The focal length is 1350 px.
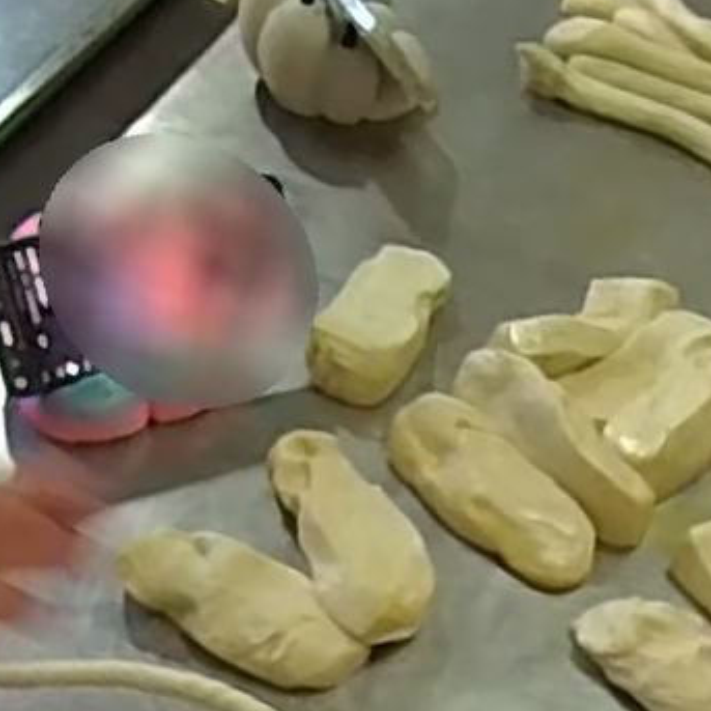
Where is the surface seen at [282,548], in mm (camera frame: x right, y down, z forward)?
(-35, 93, 648)

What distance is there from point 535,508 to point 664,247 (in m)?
0.245

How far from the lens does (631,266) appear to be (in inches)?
32.08

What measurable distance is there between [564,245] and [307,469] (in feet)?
0.794

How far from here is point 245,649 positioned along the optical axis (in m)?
0.582

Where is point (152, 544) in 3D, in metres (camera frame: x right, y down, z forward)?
(-0.092, 0.085, 0.602)

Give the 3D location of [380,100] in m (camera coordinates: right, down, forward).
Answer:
(0.016, -0.169, 0.919)

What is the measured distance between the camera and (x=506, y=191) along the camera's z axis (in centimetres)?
85.2

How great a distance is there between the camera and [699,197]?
0.865 meters

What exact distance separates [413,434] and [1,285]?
0.218 meters

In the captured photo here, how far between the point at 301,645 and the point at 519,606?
10.7cm

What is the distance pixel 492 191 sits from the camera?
33.37 inches

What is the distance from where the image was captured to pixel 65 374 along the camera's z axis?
68.6 centimetres

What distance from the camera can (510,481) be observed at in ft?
2.143

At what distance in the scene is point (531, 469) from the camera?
0.657 metres

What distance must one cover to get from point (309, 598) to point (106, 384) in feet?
0.563

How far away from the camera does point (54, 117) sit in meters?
0.885

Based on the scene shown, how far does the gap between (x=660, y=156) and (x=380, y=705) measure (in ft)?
1.533
